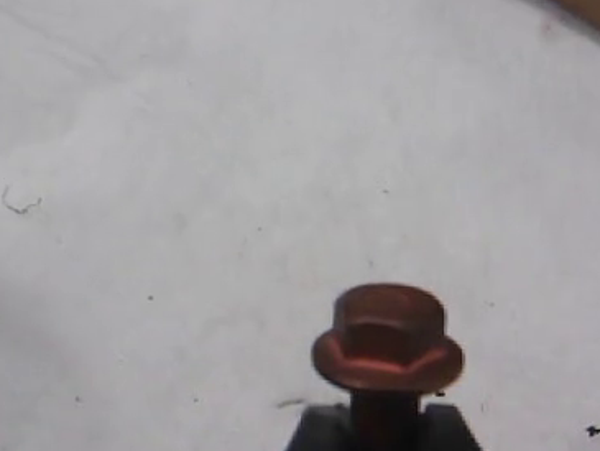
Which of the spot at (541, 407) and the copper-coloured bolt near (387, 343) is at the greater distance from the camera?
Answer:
Looks like the spot at (541, 407).
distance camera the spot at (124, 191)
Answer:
Somewhere near 31.6 centimetres.
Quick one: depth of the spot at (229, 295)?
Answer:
Close to 29.2 centimetres.
